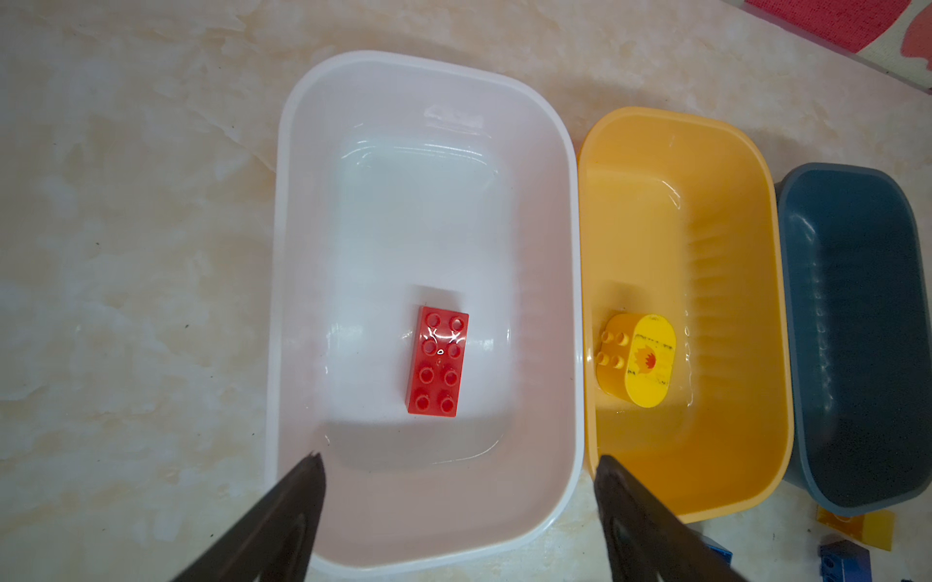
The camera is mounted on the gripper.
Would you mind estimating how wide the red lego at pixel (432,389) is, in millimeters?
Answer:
33 mm.
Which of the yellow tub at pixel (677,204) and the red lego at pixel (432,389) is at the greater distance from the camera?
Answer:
The yellow tub.
